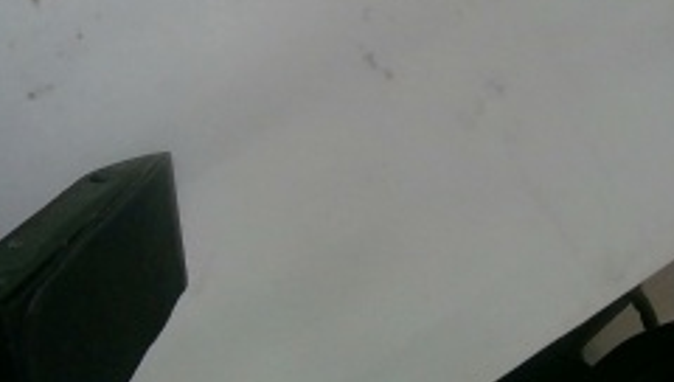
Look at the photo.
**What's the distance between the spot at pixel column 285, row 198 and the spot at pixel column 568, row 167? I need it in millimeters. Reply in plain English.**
As the crow flies, the spot at pixel column 285, row 198 to the spot at pixel column 568, row 167 is 136 millimeters.

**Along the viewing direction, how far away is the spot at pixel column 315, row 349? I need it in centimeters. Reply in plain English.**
The range from the camera to the spot at pixel column 315, row 349 is 29.0 centimeters.

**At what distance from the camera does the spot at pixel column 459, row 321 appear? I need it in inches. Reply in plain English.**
Measured from the camera, the spot at pixel column 459, row 321 is 11.6 inches away.

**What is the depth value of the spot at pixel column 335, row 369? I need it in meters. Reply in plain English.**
The spot at pixel column 335, row 369 appears at a camera distance of 0.292 meters.

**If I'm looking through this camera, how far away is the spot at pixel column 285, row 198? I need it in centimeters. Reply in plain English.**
Relative to the camera, the spot at pixel column 285, row 198 sits at a depth of 27.9 centimeters.

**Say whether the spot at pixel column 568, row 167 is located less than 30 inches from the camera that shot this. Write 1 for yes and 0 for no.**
1

